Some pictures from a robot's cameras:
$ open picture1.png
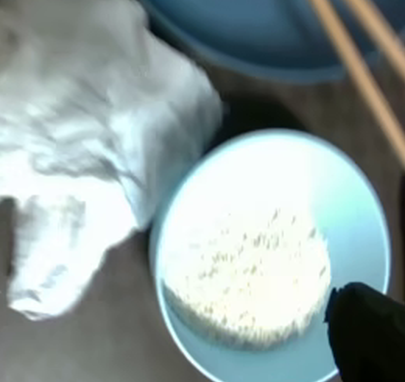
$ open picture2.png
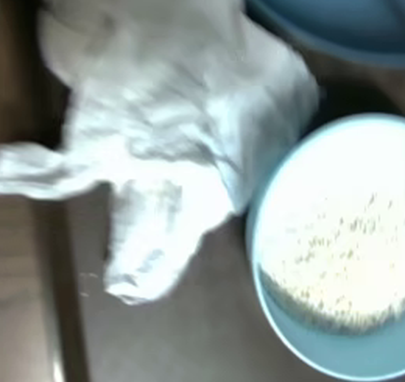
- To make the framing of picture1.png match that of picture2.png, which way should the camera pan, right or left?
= left
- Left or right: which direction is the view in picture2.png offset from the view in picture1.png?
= left
